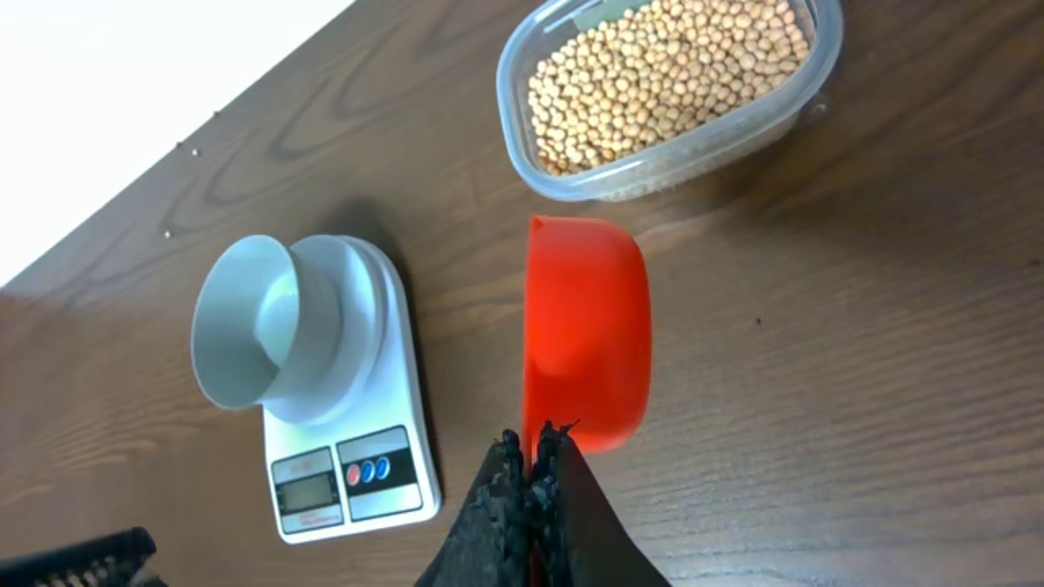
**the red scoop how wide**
Looks like 2.8cm.

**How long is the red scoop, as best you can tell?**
5.3cm, roughly.

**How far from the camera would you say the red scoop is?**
Close to 11.2cm.

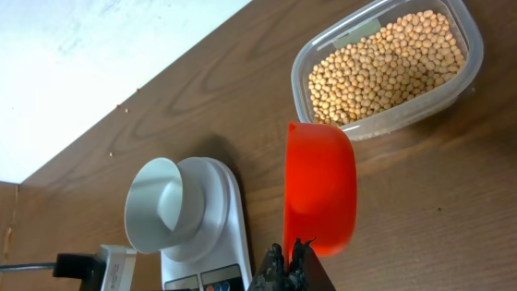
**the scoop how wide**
Looks like 2.8cm.

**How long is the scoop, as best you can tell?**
5.3cm, roughly.

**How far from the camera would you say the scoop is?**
Close to 11.2cm.

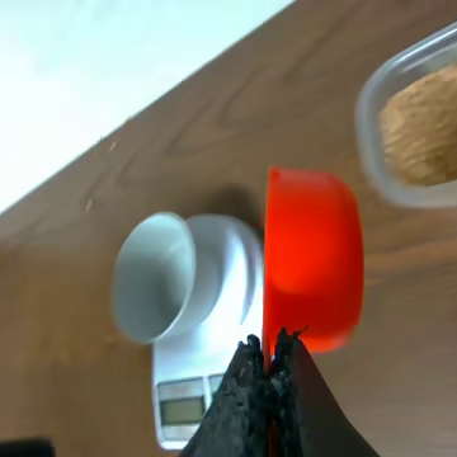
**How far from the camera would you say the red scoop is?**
Close to 11.1cm.

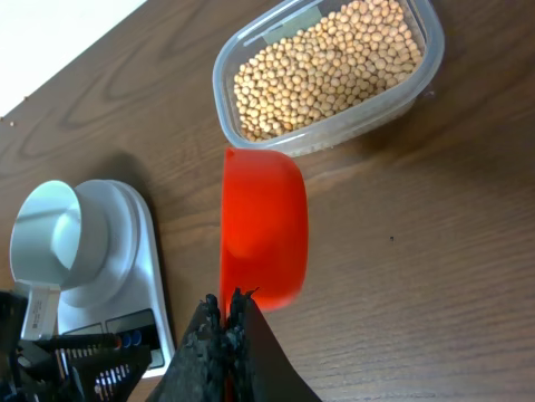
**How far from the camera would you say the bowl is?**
Close to 41.4cm.

